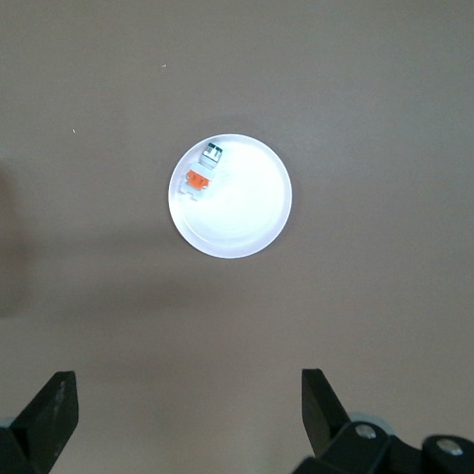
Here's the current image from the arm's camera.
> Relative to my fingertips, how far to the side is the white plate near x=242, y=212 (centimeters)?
6 cm right
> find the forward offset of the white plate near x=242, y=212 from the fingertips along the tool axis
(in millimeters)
approximately 432 mm
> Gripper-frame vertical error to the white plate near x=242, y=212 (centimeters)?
5 cm up
